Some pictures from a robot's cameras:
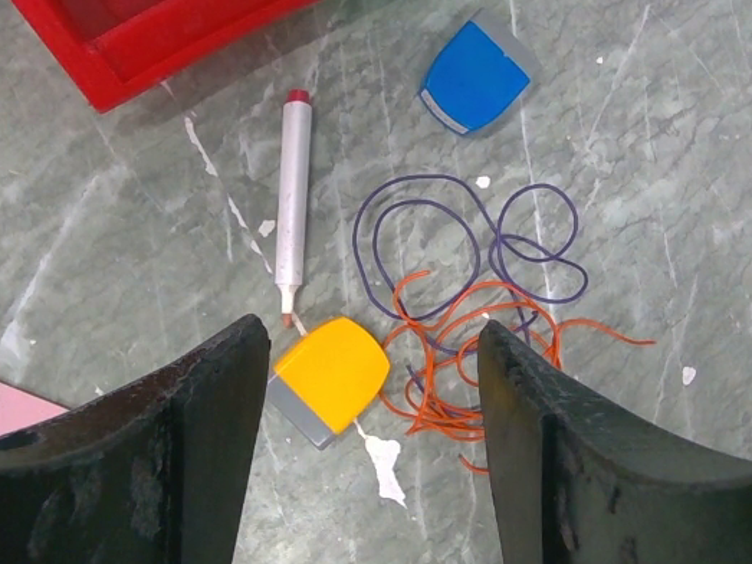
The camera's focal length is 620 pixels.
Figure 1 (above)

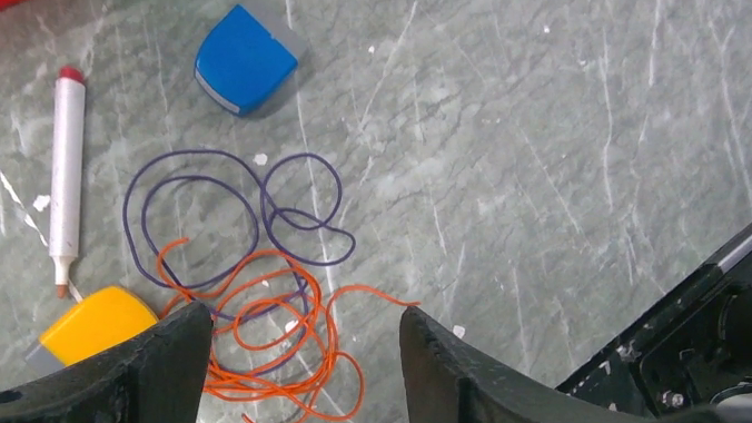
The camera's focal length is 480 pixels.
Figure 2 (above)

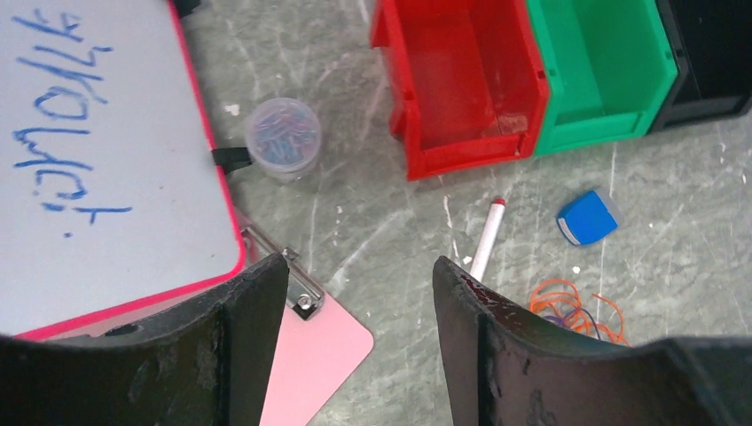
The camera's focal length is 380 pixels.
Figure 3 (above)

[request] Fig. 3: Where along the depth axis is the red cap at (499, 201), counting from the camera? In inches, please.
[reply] 14.4
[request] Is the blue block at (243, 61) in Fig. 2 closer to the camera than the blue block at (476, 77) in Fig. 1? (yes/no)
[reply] yes
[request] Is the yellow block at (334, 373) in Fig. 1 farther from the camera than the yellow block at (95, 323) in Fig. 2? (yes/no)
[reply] yes
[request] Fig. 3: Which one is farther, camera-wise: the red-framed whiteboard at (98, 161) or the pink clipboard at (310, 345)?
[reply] pink clipboard
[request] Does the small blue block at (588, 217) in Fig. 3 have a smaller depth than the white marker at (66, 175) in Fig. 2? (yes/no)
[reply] no
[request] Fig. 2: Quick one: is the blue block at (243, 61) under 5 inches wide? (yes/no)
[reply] yes
